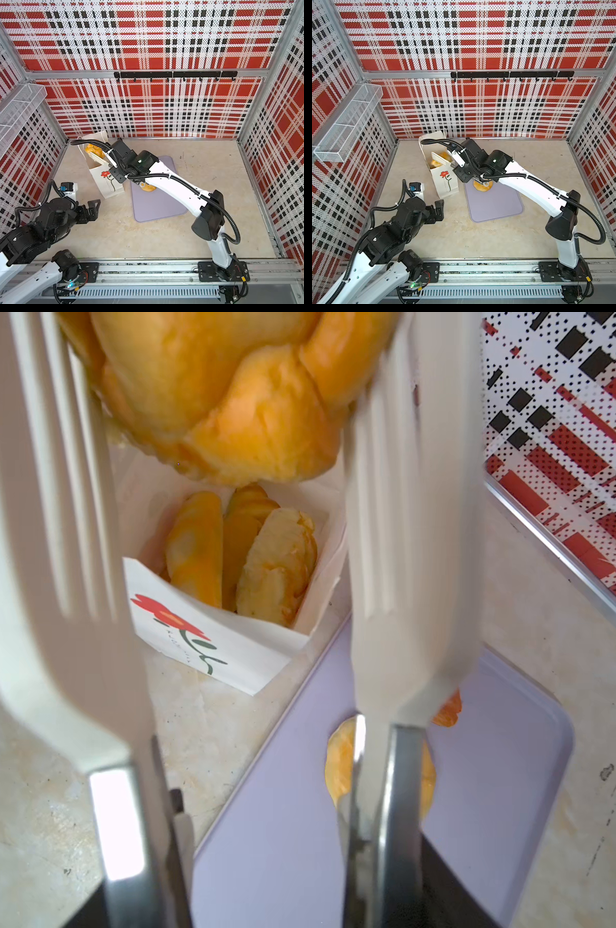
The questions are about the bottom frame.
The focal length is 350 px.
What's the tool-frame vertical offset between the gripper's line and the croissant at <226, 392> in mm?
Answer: 93mm up
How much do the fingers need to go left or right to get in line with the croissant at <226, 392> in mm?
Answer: 8mm left
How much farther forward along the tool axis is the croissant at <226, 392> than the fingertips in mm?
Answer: 19mm
